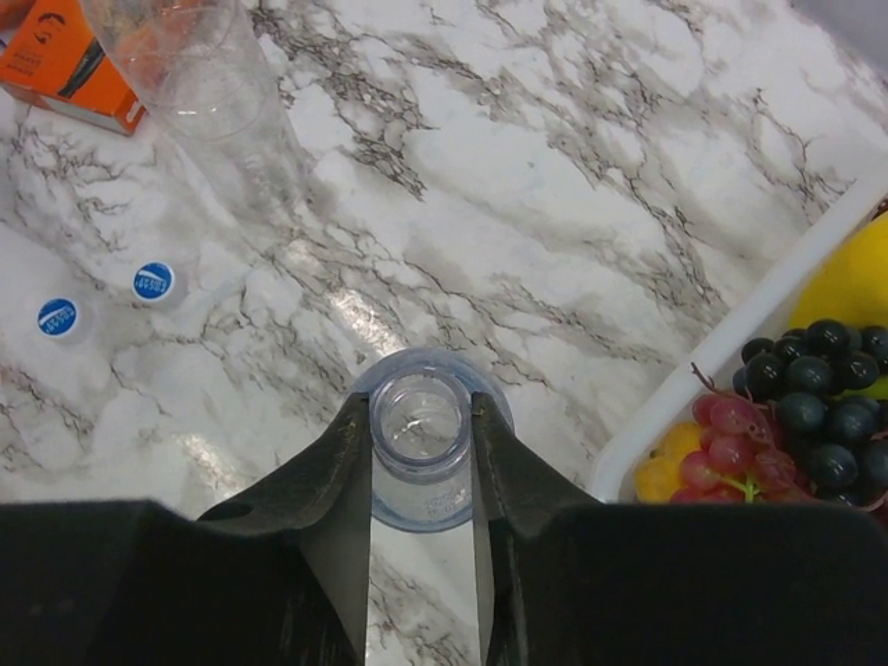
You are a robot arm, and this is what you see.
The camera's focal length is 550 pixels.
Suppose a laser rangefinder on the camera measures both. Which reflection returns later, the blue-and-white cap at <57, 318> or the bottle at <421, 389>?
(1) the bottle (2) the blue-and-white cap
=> (2)
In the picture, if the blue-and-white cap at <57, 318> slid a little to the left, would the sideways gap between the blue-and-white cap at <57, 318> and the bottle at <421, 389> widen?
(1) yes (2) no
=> (1)
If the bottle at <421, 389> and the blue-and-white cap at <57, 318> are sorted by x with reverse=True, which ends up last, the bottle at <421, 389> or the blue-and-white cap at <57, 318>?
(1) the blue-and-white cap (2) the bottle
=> (1)
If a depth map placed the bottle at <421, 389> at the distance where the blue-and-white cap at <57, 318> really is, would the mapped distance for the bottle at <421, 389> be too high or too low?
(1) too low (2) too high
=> (2)
